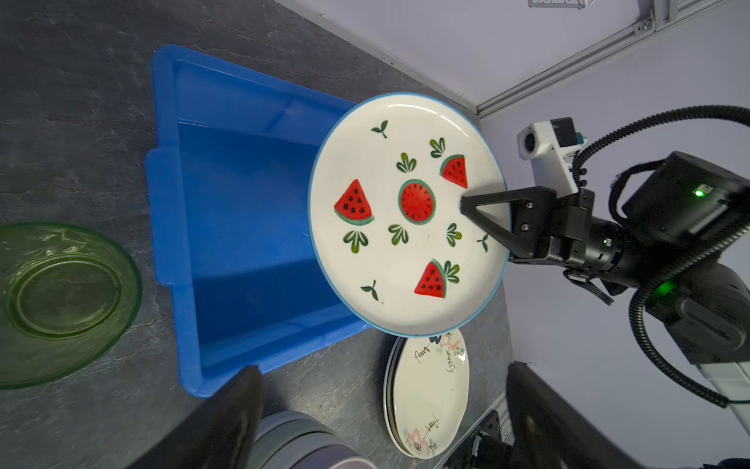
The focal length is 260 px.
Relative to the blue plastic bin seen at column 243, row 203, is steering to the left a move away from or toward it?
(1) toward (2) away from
(1) toward
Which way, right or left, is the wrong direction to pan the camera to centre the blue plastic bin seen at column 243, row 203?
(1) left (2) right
(2) right
